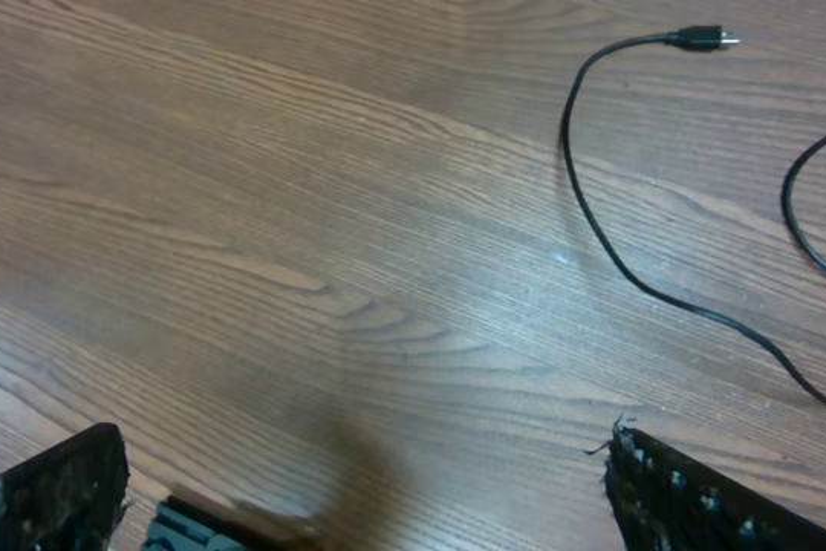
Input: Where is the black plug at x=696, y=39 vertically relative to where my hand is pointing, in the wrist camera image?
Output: A correction of 7.0 cm up.
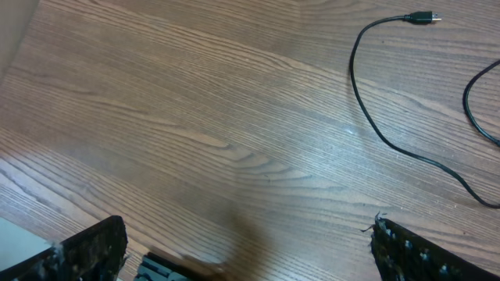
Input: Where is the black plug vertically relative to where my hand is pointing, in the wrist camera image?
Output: A correction of 7.2 cm up.
